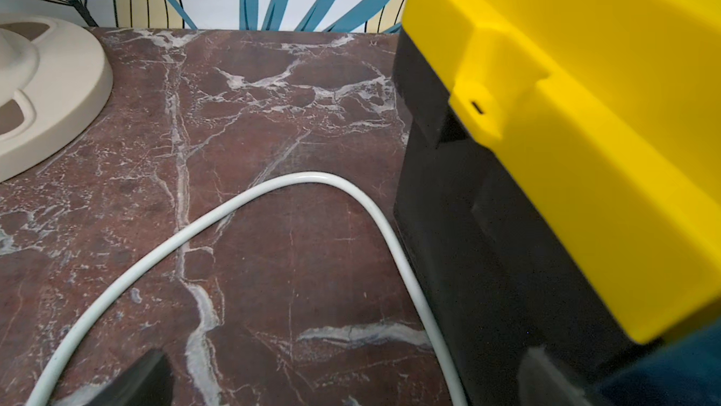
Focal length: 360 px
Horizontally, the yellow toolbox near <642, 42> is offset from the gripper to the right.
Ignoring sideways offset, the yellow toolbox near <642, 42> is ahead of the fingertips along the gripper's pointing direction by 0.020 m.
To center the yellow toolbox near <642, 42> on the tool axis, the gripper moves 0.065 m right and 0.074 m up.
